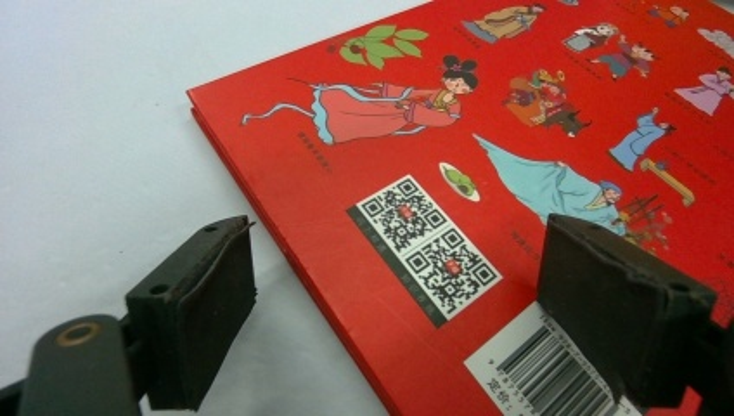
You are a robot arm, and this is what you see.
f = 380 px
> Locate a red book and estimate the distance from the camera (cm). It may not be in the frame, in which case answer "n/a".
column 485, row 174, 12.4 cm
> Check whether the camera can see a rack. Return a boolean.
False
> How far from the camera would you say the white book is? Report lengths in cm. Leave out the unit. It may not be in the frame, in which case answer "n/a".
n/a
> Let me know the depth of the barcode. Report lengths in cm. Leave out the unit. It may not be in the frame, in which case answer "n/a".
9.4
